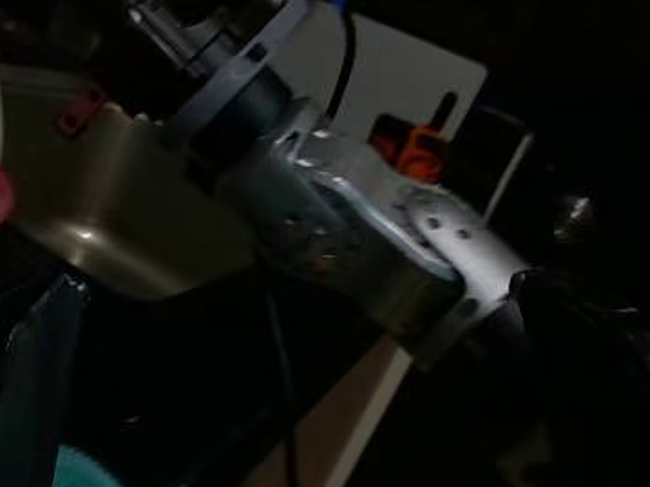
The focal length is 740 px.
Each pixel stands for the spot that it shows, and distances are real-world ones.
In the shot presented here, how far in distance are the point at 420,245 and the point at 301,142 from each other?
5.6 cm

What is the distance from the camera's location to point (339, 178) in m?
0.264

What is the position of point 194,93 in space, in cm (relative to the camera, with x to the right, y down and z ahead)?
(-4.5, -5.3, 25.2)

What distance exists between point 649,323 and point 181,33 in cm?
19.8

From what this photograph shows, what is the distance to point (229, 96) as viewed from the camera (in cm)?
25.3

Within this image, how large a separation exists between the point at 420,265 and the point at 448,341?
3.0cm

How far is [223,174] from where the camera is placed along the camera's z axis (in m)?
0.270

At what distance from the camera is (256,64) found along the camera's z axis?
0.255 metres

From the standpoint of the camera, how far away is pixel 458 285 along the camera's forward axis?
0.265m

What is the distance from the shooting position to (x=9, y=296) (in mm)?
89

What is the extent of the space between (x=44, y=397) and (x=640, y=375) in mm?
67

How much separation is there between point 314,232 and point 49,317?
0.183 metres

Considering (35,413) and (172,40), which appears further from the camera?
(172,40)

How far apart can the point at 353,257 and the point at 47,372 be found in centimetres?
19.0

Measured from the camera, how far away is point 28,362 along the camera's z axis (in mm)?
82

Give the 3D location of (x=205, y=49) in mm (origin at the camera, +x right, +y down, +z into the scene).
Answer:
(-41, -68, 250)

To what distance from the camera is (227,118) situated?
0.256 metres

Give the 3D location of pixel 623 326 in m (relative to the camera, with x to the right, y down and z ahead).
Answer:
(0.034, 0.009, 0.089)

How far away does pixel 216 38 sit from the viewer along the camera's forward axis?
0.253m
